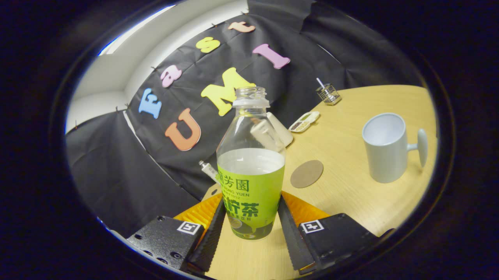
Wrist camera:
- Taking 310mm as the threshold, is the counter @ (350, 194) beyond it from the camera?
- no
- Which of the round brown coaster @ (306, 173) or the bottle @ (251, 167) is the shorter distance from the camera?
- The bottle is closest.
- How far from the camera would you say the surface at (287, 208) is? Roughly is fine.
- Around 93mm.
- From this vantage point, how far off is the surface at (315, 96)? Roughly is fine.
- Approximately 730mm.
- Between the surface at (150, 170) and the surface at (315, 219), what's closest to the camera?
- The surface at (315, 219), by the look of it.
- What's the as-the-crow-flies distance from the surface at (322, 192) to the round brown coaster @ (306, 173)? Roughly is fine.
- Approximately 91mm.
